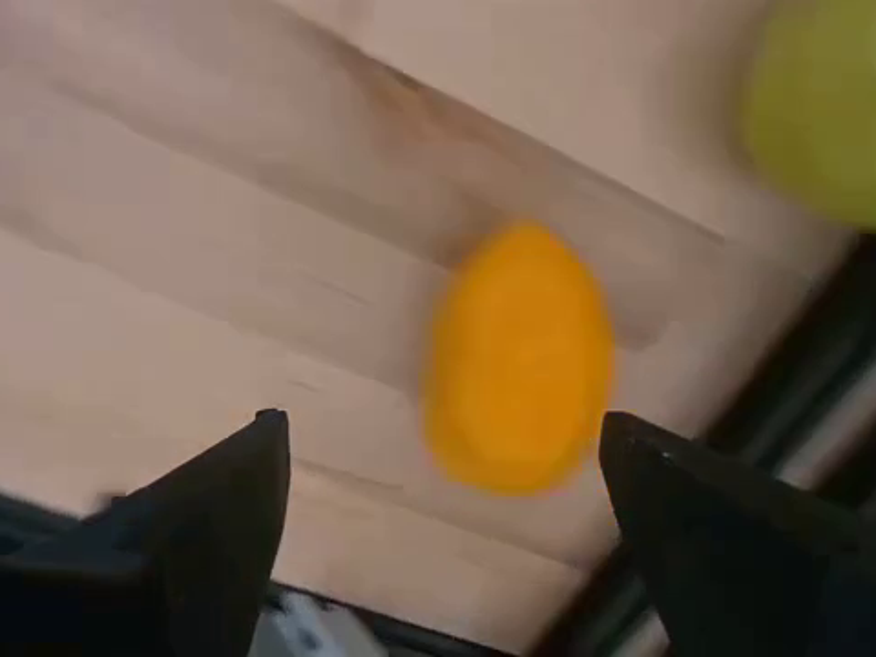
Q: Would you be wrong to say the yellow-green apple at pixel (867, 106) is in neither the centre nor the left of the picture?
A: no
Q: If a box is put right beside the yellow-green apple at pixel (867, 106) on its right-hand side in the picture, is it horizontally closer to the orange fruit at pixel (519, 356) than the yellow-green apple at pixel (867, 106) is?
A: no
